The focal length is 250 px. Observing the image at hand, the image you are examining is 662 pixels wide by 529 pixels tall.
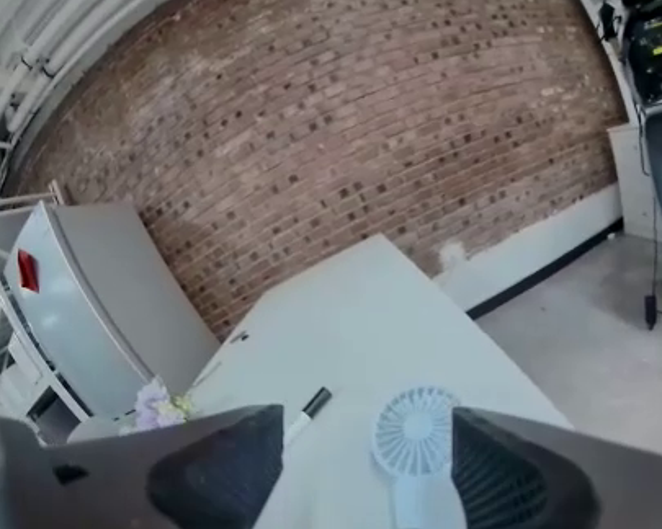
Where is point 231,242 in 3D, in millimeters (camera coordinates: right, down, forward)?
(-521, -118, 1276)

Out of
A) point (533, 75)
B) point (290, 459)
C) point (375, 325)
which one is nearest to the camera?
point (290, 459)

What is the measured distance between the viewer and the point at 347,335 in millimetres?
387

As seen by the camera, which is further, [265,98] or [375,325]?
[265,98]

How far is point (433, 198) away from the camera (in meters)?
1.195

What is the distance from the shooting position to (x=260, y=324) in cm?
71.9

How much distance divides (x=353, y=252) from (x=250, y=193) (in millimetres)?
628

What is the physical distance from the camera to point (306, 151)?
1.163 meters

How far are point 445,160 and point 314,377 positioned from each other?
123.9 centimetres

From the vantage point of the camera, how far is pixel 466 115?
42.59 inches

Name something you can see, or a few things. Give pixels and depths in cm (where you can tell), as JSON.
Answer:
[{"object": "fan", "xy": [415, 492]}, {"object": "brick wall", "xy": [332, 108], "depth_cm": 111.0}]

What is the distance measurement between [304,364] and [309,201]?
0.972m

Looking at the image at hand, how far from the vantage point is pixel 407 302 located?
0.383m

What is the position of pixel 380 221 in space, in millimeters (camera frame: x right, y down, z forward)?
(245, -223, 1232)

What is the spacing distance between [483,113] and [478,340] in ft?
4.586

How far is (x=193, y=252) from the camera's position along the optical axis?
1.292 metres

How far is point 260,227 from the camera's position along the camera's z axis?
1255mm
